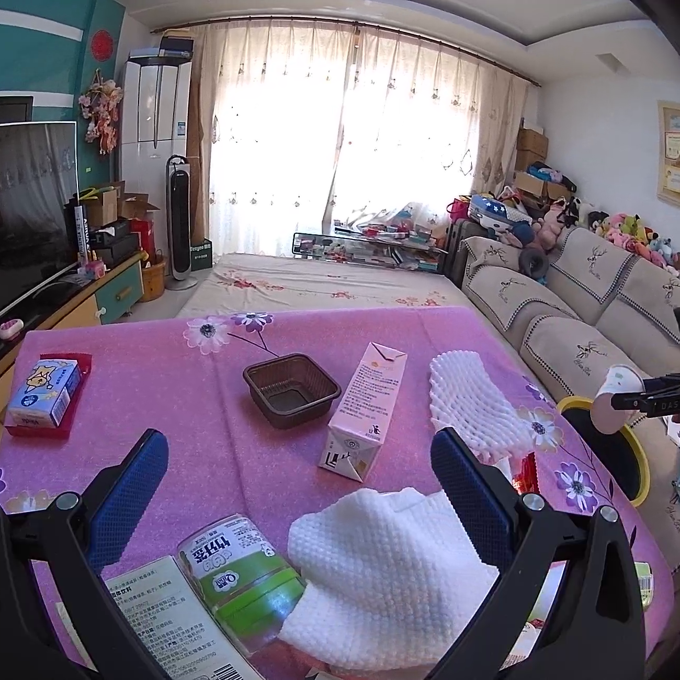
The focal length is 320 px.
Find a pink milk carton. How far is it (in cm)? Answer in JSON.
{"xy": [363, 408], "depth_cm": 22.1}
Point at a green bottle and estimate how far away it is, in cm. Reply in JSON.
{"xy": [246, 575], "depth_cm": 11.9}
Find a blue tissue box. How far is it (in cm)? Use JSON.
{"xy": [44, 392], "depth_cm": 22.4}
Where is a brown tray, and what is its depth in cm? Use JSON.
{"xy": [290, 390], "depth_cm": 29.9}
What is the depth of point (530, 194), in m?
1.959
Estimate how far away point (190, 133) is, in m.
2.068
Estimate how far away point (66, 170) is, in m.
1.235
